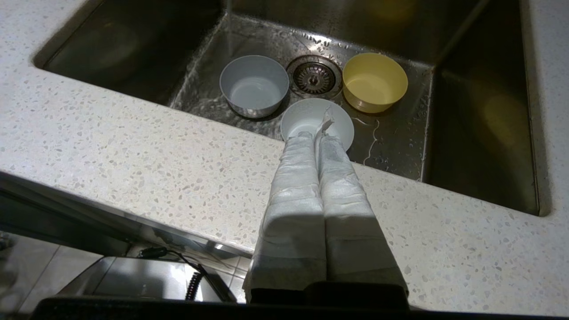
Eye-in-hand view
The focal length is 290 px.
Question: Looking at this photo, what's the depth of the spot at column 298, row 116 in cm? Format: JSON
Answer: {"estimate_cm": 50.7}

